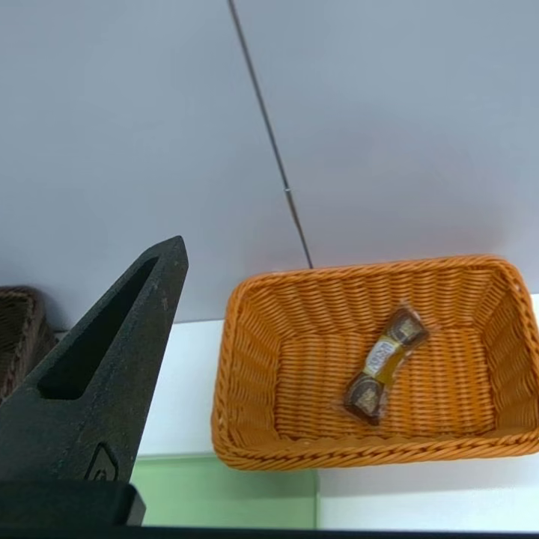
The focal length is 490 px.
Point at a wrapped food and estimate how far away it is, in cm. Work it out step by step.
Location: (386, 364)
Endpoints: (357, 415), (415, 311)
Apparent size = √((415 − 357)² + (415 − 311)²) = 119 px
Real size ≈ 11.9 cm
Depth = focal length × real size ÷ apparent size = 490 × 11.9 ÷ 119 = 49.0 cm
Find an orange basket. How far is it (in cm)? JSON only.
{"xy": [384, 454], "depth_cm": 39.3}
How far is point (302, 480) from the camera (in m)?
0.47
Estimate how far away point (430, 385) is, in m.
0.50
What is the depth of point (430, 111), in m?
0.36
